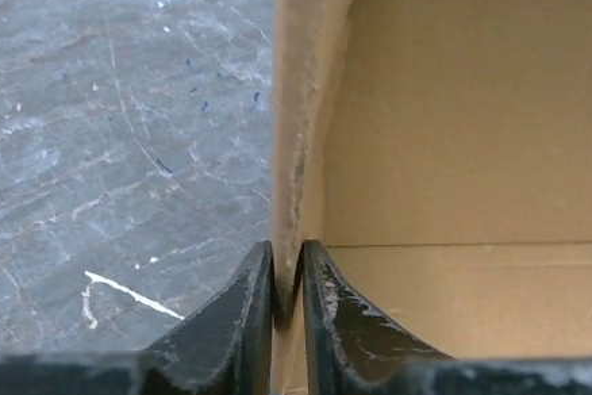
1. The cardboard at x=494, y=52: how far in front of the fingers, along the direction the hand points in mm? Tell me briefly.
Roughly 48 millimetres ahead of the tips.
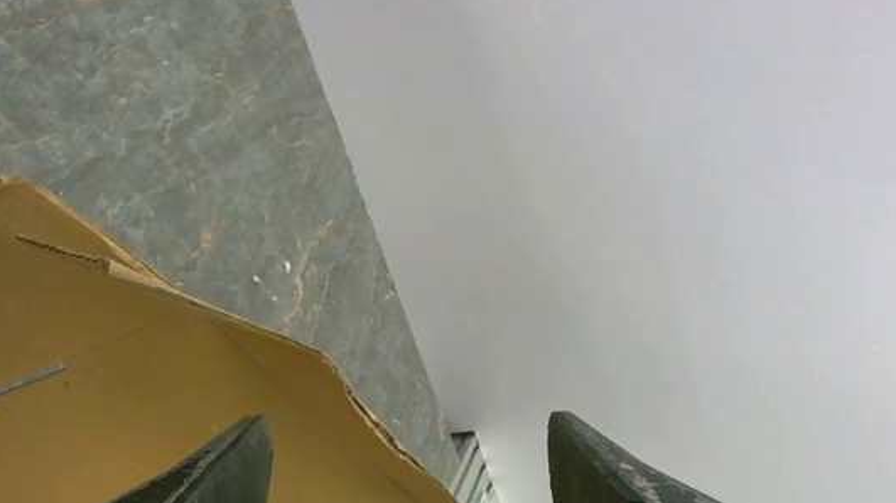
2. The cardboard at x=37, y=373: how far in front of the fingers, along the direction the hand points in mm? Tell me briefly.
Roughly 54 millimetres ahead of the tips.
